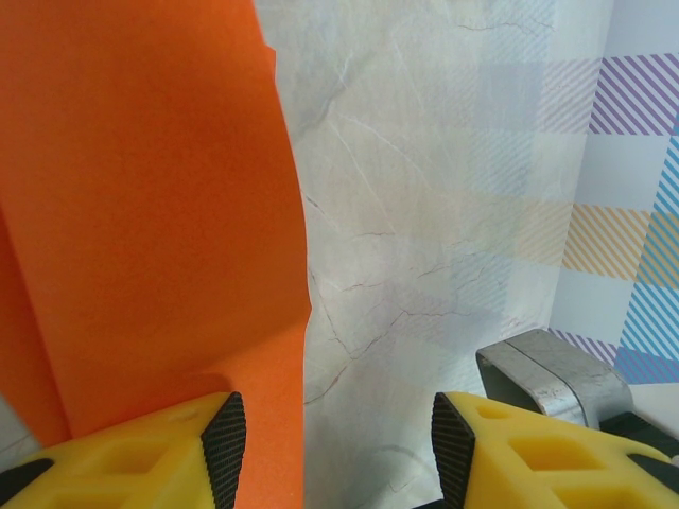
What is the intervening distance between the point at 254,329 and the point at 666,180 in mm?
553

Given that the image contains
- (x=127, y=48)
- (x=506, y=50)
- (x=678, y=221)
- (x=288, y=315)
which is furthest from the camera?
(x=678, y=221)

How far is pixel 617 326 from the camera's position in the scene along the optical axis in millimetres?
523

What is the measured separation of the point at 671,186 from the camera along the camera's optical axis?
0.47 m

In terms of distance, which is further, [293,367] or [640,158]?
[640,158]

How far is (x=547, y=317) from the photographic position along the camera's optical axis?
1.625ft

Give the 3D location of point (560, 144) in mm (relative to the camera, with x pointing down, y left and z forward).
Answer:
(-94, -191, 348)

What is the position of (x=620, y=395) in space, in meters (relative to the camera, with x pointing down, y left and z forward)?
(0.034, -0.069, 0.100)

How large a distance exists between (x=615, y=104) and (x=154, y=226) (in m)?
0.57

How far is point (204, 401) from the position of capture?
0.08 m

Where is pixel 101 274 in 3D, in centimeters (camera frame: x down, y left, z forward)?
(0.3, 3.9, 6.9)

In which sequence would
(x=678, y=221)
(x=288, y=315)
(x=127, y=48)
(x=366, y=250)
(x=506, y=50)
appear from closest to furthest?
1. (x=127, y=48)
2. (x=288, y=315)
3. (x=366, y=250)
4. (x=506, y=50)
5. (x=678, y=221)

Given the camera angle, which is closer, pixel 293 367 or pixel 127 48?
pixel 127 48

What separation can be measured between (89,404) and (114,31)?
61mm

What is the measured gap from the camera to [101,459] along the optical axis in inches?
2.53

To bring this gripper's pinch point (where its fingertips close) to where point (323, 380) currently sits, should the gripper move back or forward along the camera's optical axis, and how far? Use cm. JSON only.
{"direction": "forward", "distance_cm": 3.8}

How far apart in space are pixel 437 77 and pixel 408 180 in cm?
4.0

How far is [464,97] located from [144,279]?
0.15 meters

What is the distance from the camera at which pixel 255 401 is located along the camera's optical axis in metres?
0.10

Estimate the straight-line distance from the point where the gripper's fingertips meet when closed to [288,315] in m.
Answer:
0.03

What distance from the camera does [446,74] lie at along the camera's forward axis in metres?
0.15

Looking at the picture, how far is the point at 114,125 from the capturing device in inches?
2.58

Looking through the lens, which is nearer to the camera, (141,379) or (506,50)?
(141,379)

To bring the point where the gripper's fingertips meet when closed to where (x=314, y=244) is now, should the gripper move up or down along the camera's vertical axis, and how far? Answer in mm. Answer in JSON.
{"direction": "up", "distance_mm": 38}

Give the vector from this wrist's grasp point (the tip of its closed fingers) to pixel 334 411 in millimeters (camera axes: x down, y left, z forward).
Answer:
(17, 0, 47)

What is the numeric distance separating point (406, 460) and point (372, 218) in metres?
0.14

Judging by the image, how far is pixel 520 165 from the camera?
262 millimetres
